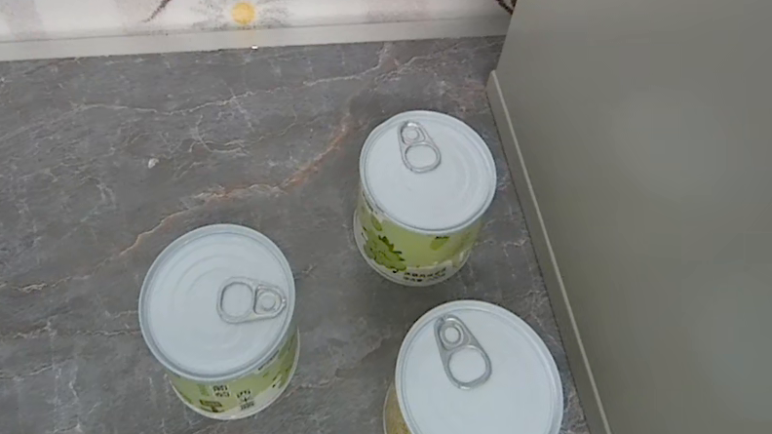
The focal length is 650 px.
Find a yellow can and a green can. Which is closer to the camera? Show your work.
Yellow can: at (479, 392), depth ≈ 29.3 cm
Green can: at (427, 165), depth ≈ 36.0 cm
Compare the depths: 29.3 < 36.0
Closer to the camera: yellow can
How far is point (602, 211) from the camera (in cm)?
31.7
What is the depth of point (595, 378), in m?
0.338
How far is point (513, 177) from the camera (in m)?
0.427
